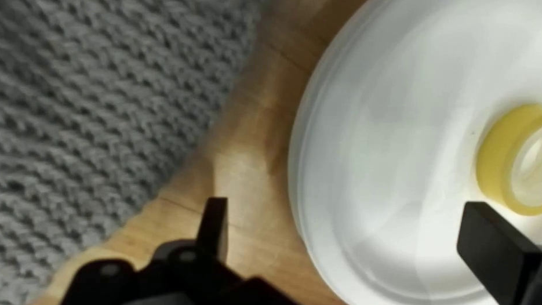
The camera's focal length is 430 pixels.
### Depth to the spot at pixel column 528, row 136, please.
Approx. 6.6 inches

### What's the as-the-crow-flies distance from the spot at pixel column 122, row 212 to the spot at pixel column 483, row 39?
Approx. 5.6 inches

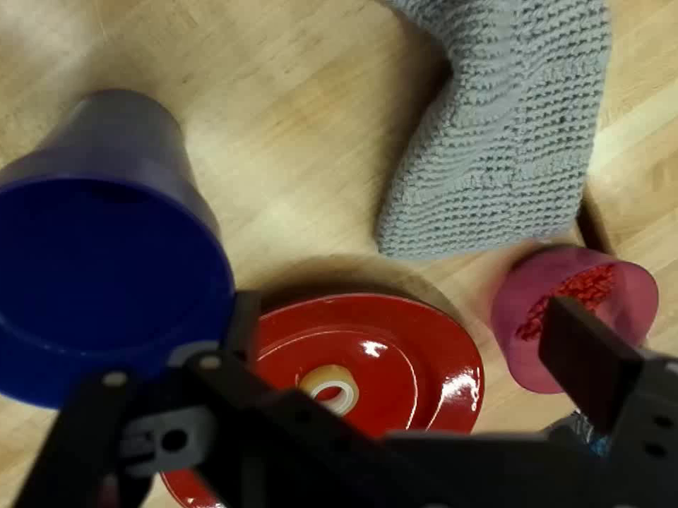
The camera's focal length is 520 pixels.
### Depth to the spot at pixel column 425, row 263, please.
Approx. 14.8 inches

### What's the as-the-crow-flies distance from the spot at pixel column 172, row 339 to the spot at pixel column 470, row 37?
Approx. 7.7 inches

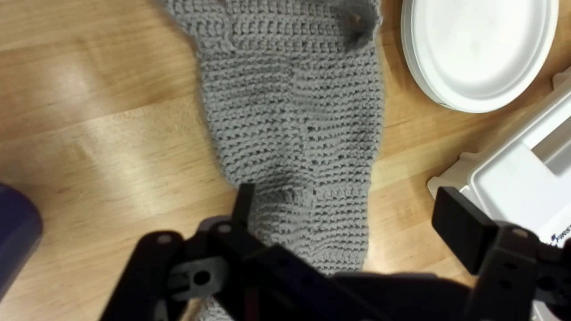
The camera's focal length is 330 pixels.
### Depth to the spot at pixel column 190, row 63, please.
Approx. 9.1 inches

### What's the as-the-crow-flies distance from the spot at pixel column 330, row 32 to the spot at pixel column 190, row 63?
Approx. 4.1 inches

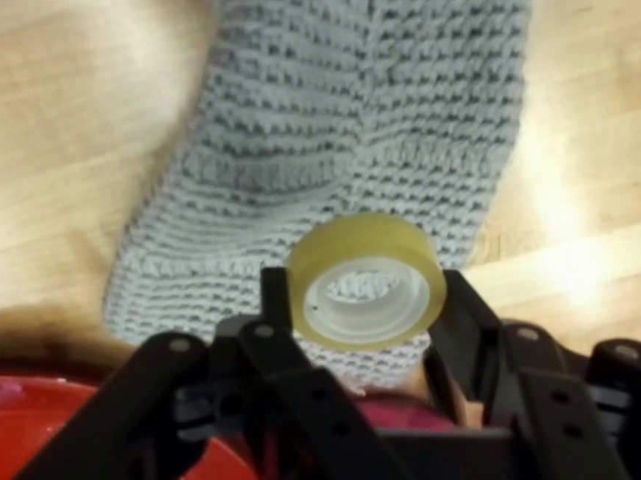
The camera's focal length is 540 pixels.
### Depth to the spot at pixel column 523, row 228, please.
Approx. 9.5 inches

### What's the as-the-crow-flies distance from the spot at pixel column 87, row 140 to the spot at pixel column 120, row 56?
Approx. 1.4 inches

